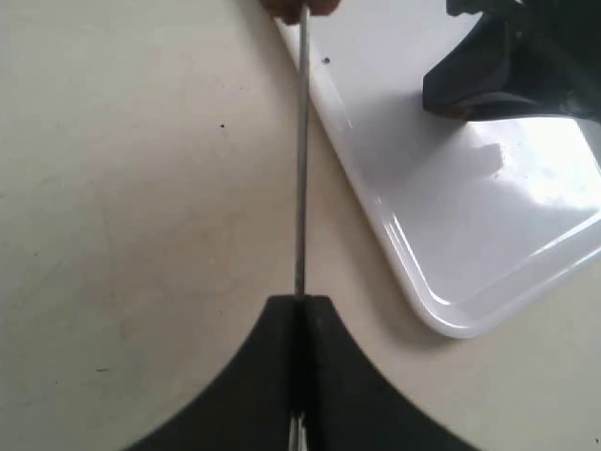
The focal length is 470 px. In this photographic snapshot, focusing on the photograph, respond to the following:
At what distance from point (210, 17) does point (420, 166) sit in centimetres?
13.9

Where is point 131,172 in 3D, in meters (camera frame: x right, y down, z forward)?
(-0.077, -0.024, 0.212)

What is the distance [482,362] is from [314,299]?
0.573 feet

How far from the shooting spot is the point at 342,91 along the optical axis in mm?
257

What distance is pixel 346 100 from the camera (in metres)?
0.256

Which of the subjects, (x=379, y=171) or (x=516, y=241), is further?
(x=516, y=241)

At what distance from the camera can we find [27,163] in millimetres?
199

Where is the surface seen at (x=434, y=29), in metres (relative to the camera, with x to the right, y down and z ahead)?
(0.083, -0.121, 0.287)

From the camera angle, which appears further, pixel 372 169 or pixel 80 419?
pixel 372 169

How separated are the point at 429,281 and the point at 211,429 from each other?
203 millimetres

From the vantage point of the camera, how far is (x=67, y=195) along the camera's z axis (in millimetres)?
202

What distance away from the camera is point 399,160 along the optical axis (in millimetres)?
259

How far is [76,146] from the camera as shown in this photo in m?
0.207

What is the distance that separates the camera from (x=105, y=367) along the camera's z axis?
0.194m

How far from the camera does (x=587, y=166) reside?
1.001 feet

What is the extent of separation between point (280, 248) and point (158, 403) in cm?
8.4

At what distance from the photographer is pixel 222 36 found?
24.1cm

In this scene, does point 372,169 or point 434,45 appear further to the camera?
point 434,45

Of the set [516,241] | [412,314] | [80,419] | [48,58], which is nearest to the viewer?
[80,419]

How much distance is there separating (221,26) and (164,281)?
135mm

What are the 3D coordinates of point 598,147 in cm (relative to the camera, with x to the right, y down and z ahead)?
(19.6, -5.1, 31.0)

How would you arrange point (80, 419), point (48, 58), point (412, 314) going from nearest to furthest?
1. point (80, 419)
2. point (48, 58)
3. point (412, 314)

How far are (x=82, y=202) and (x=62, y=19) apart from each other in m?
0.089
